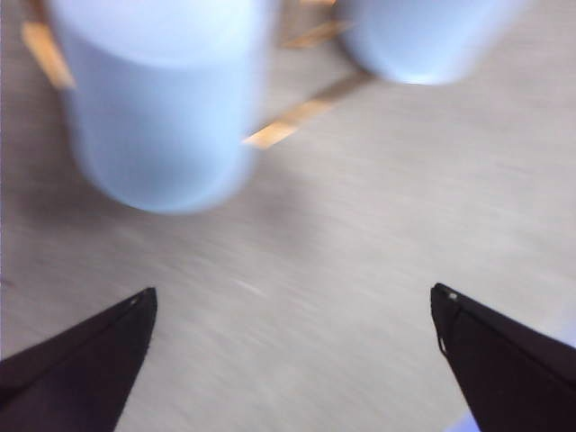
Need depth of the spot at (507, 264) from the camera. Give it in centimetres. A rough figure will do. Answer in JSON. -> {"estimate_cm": 32}
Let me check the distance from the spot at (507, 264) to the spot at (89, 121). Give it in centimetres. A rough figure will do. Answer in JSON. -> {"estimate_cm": 30}
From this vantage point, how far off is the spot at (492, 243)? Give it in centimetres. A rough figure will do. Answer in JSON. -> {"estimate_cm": 32}
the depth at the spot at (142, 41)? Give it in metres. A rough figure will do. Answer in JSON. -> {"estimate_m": 0.12}
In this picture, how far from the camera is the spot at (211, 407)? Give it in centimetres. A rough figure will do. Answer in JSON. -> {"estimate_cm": 24}
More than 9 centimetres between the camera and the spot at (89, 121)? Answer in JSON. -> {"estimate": true}
